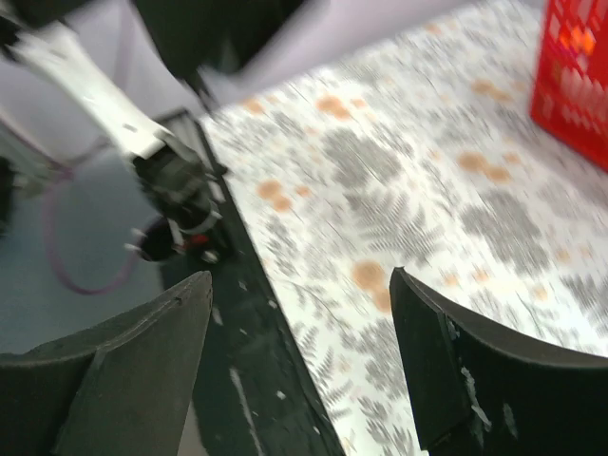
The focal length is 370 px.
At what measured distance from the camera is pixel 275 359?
425mm

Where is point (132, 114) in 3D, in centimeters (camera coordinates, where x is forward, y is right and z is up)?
(45.2, -20.9, 14.4)

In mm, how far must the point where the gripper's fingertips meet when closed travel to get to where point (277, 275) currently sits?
343

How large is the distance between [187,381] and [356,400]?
305 millimetres

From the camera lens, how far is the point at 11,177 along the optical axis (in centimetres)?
71.1

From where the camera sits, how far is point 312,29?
2.422 ft

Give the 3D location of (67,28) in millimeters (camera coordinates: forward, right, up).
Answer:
(447, -286, 246)

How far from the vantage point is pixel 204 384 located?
1.381ft

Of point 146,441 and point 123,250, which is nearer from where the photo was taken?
point 146,441

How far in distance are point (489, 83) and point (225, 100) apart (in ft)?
1.638

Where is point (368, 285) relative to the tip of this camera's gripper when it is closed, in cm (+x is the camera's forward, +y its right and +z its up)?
(30.6, 7.9, -4.6)

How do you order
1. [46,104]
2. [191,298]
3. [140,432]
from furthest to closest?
[46,104] > [191,298] > [140,432]

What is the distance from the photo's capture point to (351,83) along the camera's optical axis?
0.708 meters

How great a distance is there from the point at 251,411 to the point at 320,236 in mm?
233

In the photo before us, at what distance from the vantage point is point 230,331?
455 millimetres

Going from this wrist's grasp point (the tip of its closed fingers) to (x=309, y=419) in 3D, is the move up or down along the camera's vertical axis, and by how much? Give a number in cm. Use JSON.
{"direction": "down", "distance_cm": 17.4}

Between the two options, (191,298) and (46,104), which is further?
(46,104)

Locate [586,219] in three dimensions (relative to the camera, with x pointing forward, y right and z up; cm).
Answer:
(45.0, 34.5, 1.5)

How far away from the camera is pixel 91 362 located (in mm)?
66

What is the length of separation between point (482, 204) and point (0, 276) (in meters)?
0.730

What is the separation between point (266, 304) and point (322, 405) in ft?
0.454

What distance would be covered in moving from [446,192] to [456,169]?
46mm

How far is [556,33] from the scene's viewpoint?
44.6 centimetres

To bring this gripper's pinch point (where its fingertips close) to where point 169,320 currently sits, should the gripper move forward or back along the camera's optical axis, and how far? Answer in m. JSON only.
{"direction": "back", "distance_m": 0.047}

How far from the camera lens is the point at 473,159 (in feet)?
1.772

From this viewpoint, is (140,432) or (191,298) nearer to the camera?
(140,432)

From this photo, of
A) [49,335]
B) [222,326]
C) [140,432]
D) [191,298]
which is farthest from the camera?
[49,335]
